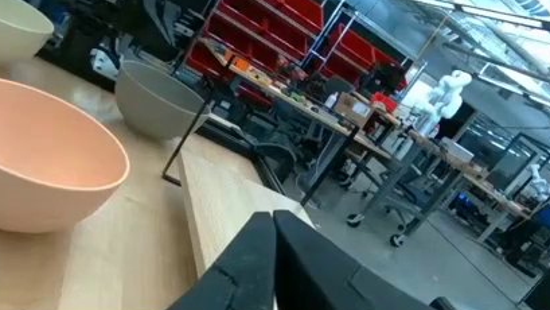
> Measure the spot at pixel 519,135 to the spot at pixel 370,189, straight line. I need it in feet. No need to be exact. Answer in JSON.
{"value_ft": 7}
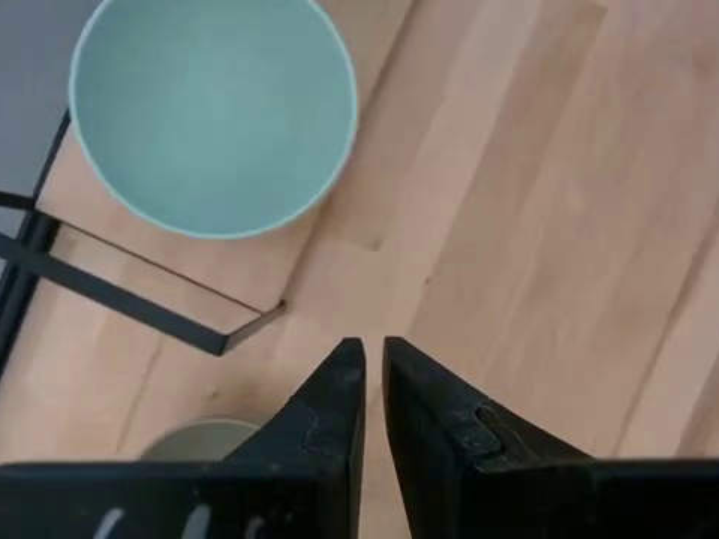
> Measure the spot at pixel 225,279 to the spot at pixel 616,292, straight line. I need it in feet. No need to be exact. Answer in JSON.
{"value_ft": 1}
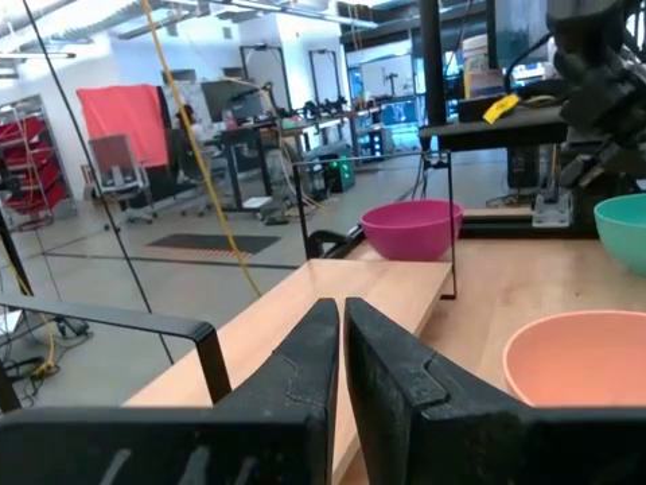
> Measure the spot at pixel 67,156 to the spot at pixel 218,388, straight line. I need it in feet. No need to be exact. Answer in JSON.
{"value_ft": 19}
